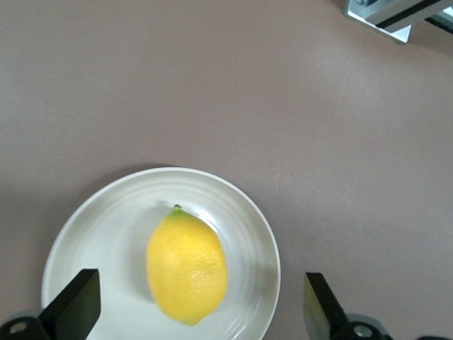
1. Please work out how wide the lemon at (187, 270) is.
2.7 inches
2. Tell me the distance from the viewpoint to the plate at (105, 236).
11.3 inches
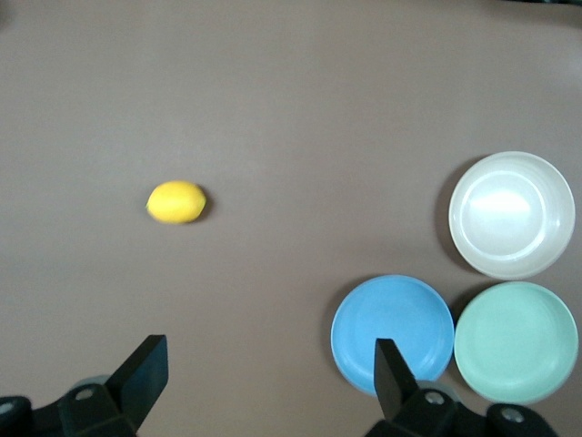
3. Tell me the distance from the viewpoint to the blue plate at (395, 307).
22.6 inches
